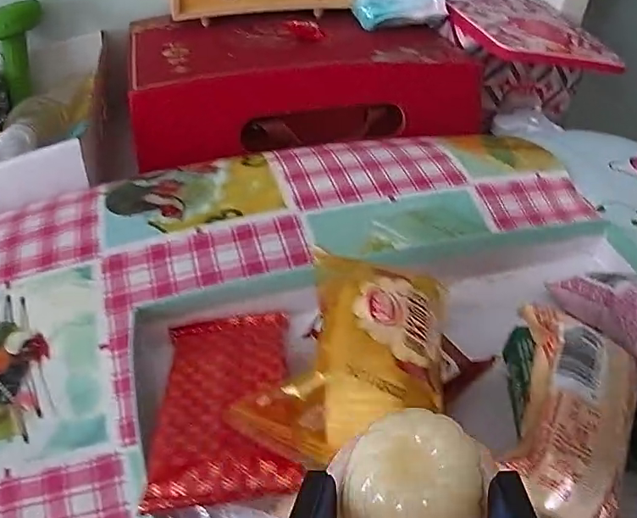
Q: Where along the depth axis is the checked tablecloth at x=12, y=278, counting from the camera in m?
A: 0.281 m
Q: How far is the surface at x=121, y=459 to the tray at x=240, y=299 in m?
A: 0.097 m
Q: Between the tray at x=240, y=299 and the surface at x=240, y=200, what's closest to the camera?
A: the tray at x=240, y=299
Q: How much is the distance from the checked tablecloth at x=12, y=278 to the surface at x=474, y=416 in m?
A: 0.275 m
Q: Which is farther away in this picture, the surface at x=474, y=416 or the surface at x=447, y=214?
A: the surface at x=447, y=214
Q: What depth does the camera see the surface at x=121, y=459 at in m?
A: 0.212 m
